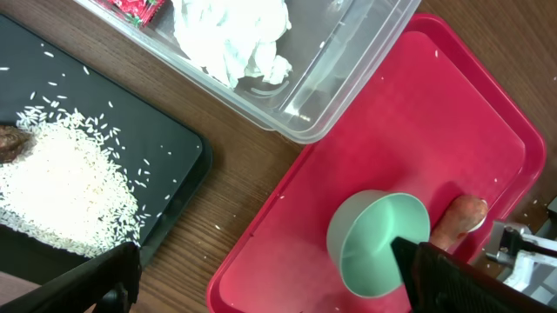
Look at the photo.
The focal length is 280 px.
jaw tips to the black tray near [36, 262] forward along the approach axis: 12.7 centimeters.
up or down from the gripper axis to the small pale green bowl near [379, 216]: Down.
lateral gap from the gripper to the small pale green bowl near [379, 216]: Right by 12.2 centimeters.
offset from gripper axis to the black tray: Left by 23.4 centimeters / down by 13.8 centimeters.
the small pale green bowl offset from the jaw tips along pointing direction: 20.3 centimeters.
